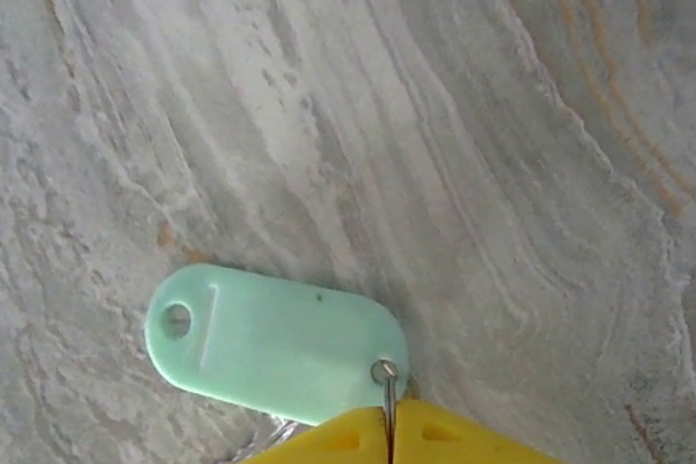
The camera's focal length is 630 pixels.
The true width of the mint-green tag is 22 millimeters.
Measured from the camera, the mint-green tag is 105 millimeters away.
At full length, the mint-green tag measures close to 47 millimeters.
